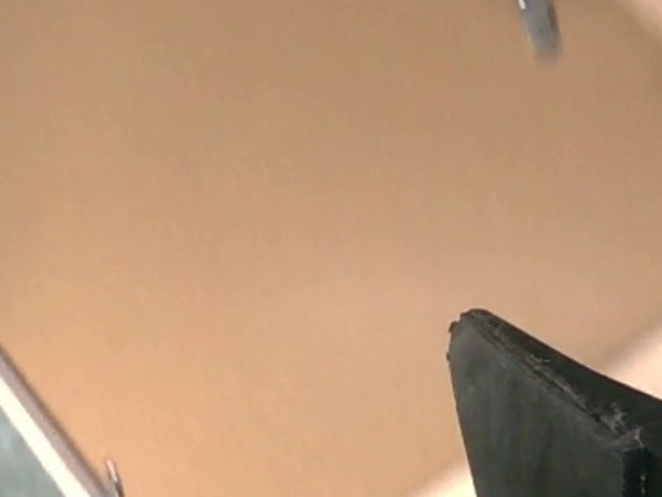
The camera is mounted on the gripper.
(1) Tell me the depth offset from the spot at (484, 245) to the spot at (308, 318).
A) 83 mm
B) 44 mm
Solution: B
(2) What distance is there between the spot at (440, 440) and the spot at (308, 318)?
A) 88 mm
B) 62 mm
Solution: B
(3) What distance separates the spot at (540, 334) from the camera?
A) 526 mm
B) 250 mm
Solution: B
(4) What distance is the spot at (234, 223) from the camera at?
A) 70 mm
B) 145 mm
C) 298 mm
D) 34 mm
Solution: C
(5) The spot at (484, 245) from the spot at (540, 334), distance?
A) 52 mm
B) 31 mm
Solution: B
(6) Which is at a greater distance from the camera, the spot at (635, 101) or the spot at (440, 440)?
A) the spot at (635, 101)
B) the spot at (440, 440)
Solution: B
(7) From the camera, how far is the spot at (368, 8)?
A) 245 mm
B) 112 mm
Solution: A
